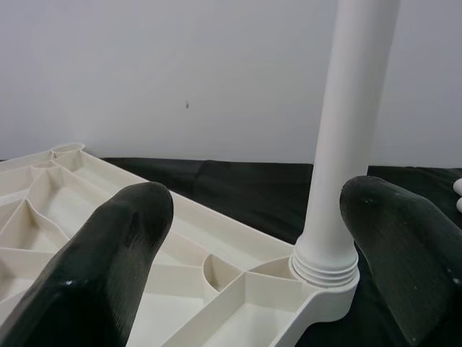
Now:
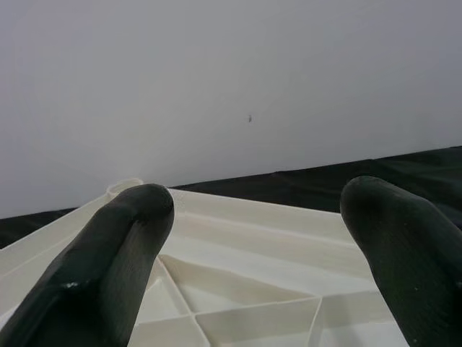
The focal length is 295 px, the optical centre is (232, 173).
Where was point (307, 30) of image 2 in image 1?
[245, 23]
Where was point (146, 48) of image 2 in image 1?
[98, 34]
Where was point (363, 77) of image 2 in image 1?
[311, 75]
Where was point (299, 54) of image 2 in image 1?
[239, 47]
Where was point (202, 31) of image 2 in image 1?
[144, 21]
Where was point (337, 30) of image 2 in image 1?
[277, 24]
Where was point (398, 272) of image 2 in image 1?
on the gripper
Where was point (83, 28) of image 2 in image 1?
[49, 14]
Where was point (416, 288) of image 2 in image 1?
on the gripper
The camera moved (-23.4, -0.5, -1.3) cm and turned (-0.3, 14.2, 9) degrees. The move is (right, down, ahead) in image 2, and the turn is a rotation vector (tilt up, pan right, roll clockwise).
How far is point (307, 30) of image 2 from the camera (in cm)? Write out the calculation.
Match in image 1: (245, 23)
Lens distortion: small
Without the rotation = (245, 23) rotated by (0.3, -14.2, -9) degrees = (146, 22)
Shift in x = 146 - 307 = -161 px
Pixels from centre = 146 - 232 = -86 px
Depth = (focal length × move right - pixels from centre × move ahead) / shift = (295 × (-23.4) - (-86) × (-1.3)) / (-161) = (-6903 - 111.8) / (-161) = -7014.8 / (-161) = 43.6 cm
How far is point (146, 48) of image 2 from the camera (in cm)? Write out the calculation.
Match in image 1: (98, 34)
Lens distortion: small
Without the rotation = (98, 34) rotated by (0.3, -14.2, -9) degrees = (-30, 40)
Shift in x = -30 - 146 = -176 px
Pixels from centre = -30 - 232 = -262 px
Depth = (focal length × move right - pixels from centre × move ahead) / shift = (295 × (-23.4) - (-262) × (-1.3)) / (-176) = (-6903 - 340.6) / (-176) = -7243.6 / (-176) = 41.2 cm
